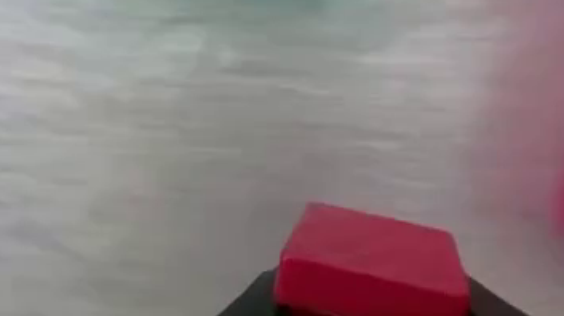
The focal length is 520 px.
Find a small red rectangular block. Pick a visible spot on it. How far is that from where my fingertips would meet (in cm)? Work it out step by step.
Where the fingertips would meet: pixel (367, 290), depth ≈ 10.9 cm
Small red rectangular block: pixel (373, 273), depth ≈ 8.2 cm
Ahead = object depth - fingertip depth = 8.2 - 10.9 = -2.7 cm
Right of the fingertips ≈ -0.2 cm
Down from the fingertips ≈ -0.7 cm
Straight-line distance = sqrt(ahead^2 + right^2 + down^2) = sqrt((-2.7)^2 + (-0.2)^2 + (-0.7)^2) = 2.8 cm
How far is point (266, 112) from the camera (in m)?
0.175
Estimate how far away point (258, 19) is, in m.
0.165
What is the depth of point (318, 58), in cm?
17.0
